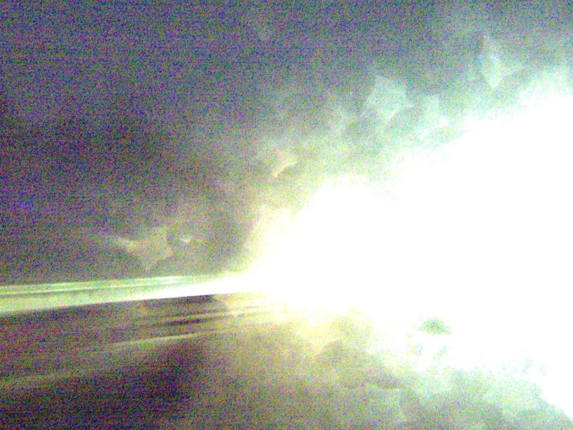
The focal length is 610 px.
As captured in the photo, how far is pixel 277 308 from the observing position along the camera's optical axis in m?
7.12

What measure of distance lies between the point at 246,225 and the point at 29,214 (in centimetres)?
1564

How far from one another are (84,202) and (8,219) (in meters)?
4.26

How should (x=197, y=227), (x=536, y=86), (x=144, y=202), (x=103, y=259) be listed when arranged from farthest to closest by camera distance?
(x=144, y=202), (x=103, y=259), (x=197, y=227), (x=536, y=86)

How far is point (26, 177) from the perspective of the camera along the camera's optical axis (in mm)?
29432

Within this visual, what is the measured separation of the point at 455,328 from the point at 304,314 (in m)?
2.93

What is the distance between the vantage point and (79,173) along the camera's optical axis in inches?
1208

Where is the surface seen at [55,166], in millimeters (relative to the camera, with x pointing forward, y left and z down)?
(30644, 11780, -2351)

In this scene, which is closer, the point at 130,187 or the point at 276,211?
the point at 130,187

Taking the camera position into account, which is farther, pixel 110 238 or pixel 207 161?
pixel 207 161

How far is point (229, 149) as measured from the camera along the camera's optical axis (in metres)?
49.2

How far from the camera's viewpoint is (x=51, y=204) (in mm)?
28892

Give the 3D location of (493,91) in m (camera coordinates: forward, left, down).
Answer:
(2.68, -0.89, -0.51)

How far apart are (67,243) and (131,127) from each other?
7.36 m

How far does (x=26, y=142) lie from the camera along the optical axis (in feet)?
96.6

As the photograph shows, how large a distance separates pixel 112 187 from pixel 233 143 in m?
18.2

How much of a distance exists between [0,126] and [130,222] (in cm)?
861

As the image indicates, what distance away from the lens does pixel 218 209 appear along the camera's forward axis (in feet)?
127

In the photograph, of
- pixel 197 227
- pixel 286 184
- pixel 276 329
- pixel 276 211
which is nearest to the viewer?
pixel 276 329

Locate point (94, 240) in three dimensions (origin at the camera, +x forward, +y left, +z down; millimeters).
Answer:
(34994, 11132, 1426)

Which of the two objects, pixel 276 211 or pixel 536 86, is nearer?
pixel 536 86

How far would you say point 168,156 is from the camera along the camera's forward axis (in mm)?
36146

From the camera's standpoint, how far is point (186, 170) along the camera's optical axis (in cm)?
3753
